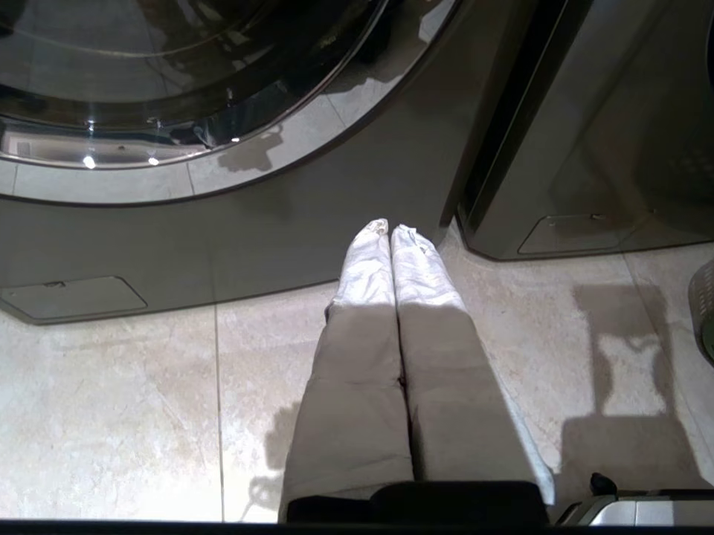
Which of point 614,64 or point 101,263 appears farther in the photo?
point 101,263

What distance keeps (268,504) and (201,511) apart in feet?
0.29

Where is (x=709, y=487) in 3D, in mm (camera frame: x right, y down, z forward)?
(484, 302, 672)

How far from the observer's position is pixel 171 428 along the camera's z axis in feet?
2.25

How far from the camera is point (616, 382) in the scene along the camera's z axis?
0.73 meters

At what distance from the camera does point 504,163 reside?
0.61 metres

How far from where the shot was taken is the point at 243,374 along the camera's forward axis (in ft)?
2.37

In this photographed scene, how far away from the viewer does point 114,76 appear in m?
0.37

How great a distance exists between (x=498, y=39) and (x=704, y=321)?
597 millimetres

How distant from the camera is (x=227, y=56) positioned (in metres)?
0.38

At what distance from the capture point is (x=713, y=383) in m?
0.74

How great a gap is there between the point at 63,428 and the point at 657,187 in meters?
0.88

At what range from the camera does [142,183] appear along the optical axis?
45.2cm

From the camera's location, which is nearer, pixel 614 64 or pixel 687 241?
pixel 614 64

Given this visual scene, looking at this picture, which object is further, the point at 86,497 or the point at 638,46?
the point at 86,497

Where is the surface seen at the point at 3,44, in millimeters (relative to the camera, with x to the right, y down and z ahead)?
(-245, -155, 331)

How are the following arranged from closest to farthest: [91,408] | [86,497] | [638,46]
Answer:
1. [638,46]
2. [86,497]
3. [91,408]

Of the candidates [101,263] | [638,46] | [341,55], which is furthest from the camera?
[101,263]

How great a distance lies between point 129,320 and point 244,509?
1.095 feet

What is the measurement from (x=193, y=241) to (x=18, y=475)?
43.0cm

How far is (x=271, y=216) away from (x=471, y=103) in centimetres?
25.0

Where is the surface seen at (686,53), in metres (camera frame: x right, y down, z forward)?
(0.292, -0.190, 0.438)

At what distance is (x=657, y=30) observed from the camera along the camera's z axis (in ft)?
1.36
